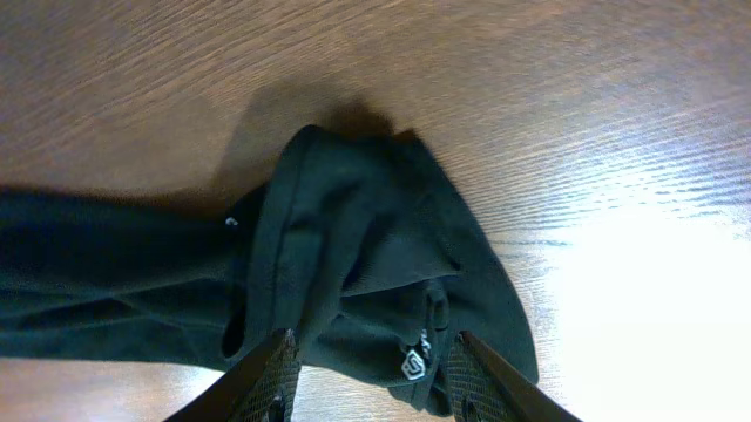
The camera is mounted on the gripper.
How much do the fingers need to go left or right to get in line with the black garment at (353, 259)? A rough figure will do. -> 1 cm to the left
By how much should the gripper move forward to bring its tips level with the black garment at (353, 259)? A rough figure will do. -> 10 cm
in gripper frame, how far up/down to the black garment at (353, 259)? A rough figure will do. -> 4 cm down
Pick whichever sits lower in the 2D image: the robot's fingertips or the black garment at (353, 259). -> the robot's fingertips
